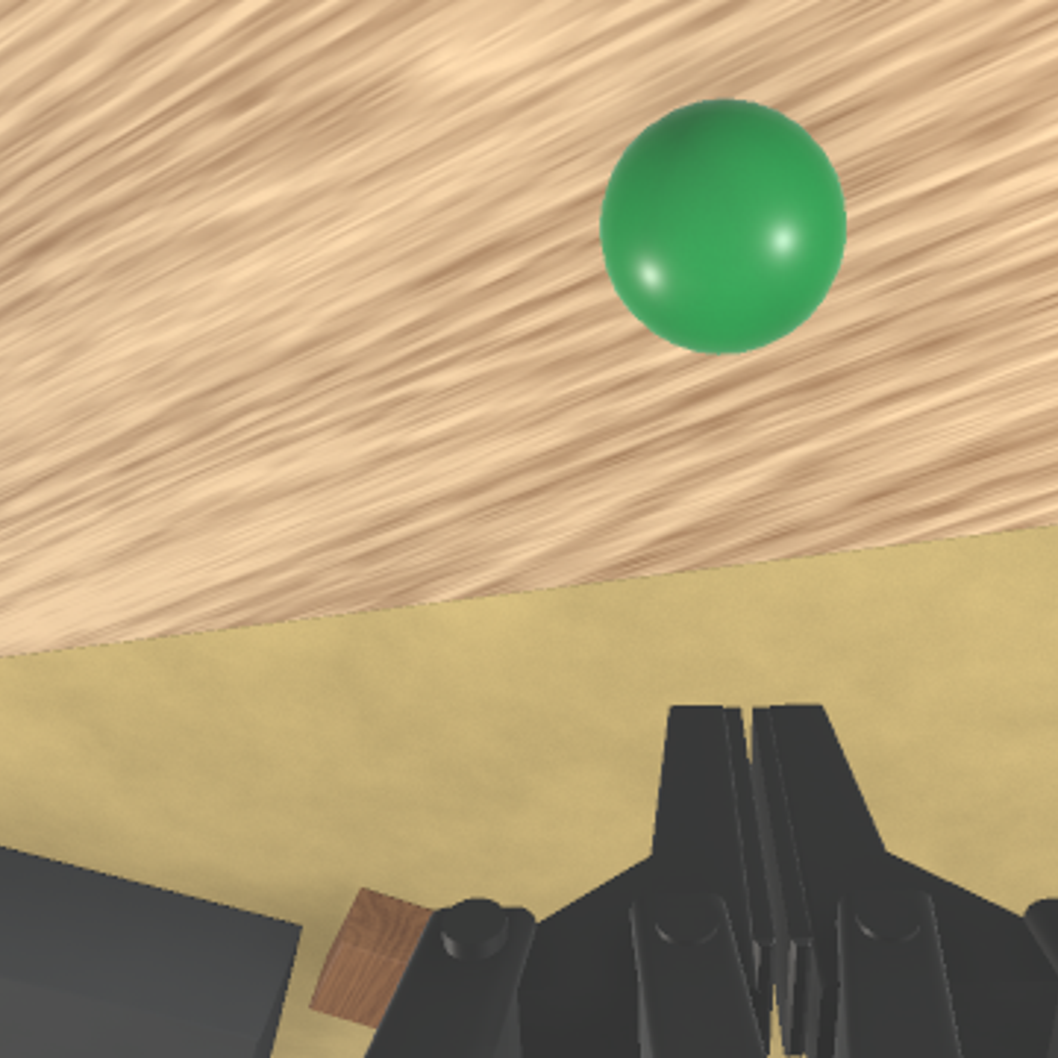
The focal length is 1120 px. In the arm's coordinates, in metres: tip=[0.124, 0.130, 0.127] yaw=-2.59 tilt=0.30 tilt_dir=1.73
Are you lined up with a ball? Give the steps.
Ball: at (724, 227)
Going straight down, the gripper lands at: (770, 308)
Error right in the picture ≈ -0.009 m
Error up in the picture ≈ 0.014 m
Picture right, in the arm's axes = (cos(yaw), sin(yaw)) = (cos(-2.59), sin(-2.59)) = (-0.852, -0.524)
Picture up, in the arm's axes = (-sin(yaw), cos(yaw)) = (0.524, -0.852)
Move = error right × picture right + error up × picture up = -0.009 × (-0.852, -0.524) + 0.014 × (0.524, -0.852) = (0.015, -0.007) m
Goal = tip + move = (0.124, 0.130) + (0.015, -0.007) = (0.139, 0.123) m
Length of the move = √(0.015² + (-0.007)²) = 0.017 m
Lined up (within 0.02 m)? 0.017 < 0.02, so yes
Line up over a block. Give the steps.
Block: at (368, 956)
Going straight down, the gripper lands at: (770, 308)
Error right in the picture ≈ -0.117 m
Error up in the picture ≈ -0.258 m
Picture right, in the arm's axes = (cos(yaw), sin(yaw)) = (cos(-2.59), sin(-2.59)) = (-0.852, -0.524)
Picture up, in the arm's axes = (-sin(yaw), cos(yaw)) = (0.524, -0.852)
Move = error right × picture right + error up × picture up = -0.117 × (-0.852, -0.524) + (-0.258) × (0.524, -0.852) = (-0.036, 0.281) m
Goal = tip + move = (0.124, 0.130) + (-0.036, 0.281) = (0.088, 0.411) m
Length of the move = √((-0.036)² + 0.281²) = 0.283 m
Lined up before the move (within 0.02 m)? 0.283 ≥ 0.02, so no
